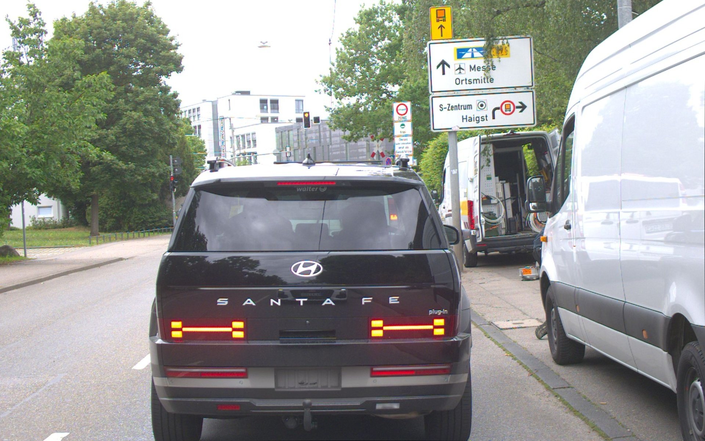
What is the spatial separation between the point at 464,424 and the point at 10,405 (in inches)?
149

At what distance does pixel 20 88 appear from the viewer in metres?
33.6

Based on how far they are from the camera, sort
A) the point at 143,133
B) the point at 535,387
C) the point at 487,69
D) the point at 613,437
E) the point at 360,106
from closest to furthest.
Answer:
the point at 613,437, the point at 535,387, the point at 487,69, the point at 143,133, the point at 360,106

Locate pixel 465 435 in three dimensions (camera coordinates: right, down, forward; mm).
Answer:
(681, 1283, 7417)

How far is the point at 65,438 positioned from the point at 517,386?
12.6 ft

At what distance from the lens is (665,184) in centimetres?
703

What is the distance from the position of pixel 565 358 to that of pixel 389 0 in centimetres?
5442

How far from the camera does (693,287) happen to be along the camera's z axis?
6484mm

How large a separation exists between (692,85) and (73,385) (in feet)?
19.2

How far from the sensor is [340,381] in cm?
673

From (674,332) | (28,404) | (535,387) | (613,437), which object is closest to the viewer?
(674,332)

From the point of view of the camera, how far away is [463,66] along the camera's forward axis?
78.9 ft

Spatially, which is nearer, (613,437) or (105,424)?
(613,437)

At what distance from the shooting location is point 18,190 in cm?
3523

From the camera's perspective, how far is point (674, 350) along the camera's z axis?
698cm

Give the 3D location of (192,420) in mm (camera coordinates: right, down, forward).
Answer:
(-858, 1110, 6871)

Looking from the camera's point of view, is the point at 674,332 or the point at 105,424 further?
the point at 105,424

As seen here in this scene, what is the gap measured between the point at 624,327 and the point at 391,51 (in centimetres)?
5665

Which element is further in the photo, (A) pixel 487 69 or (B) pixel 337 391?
(A) pixel 487 69

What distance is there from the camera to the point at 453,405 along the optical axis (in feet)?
22.1

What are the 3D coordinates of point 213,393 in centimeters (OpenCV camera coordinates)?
(-72, 93, 666)

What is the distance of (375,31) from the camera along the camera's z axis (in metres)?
63.9

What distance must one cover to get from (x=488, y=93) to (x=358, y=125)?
4231 centimetres
